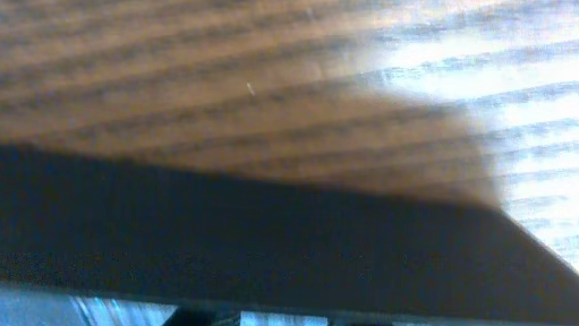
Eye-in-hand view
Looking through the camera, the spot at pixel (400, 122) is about 3.4 in away.
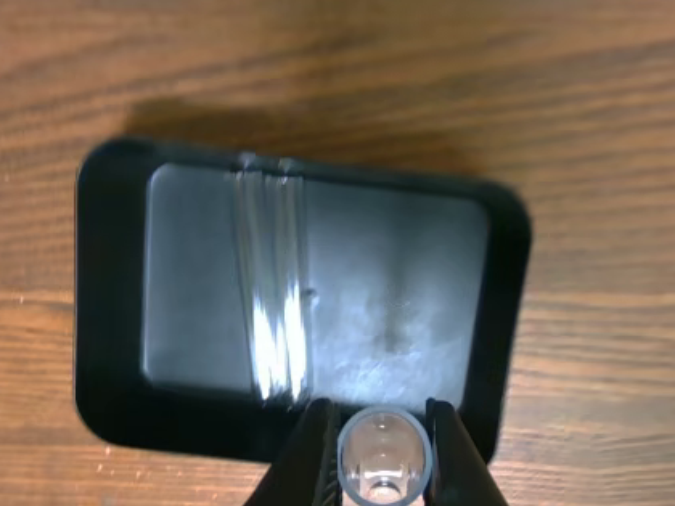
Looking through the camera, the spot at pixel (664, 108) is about 9.0 in away.
